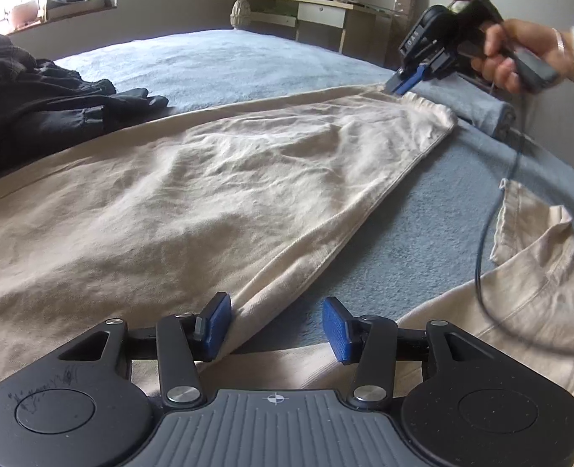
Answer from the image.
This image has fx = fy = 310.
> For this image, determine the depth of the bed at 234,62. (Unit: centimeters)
55.2 cm
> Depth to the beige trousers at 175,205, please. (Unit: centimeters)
20.0 cm
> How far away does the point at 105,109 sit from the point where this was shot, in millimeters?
252 mm
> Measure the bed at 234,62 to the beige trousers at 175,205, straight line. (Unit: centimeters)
47.3 cm
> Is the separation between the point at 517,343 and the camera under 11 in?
yes
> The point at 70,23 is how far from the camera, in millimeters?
983 mm
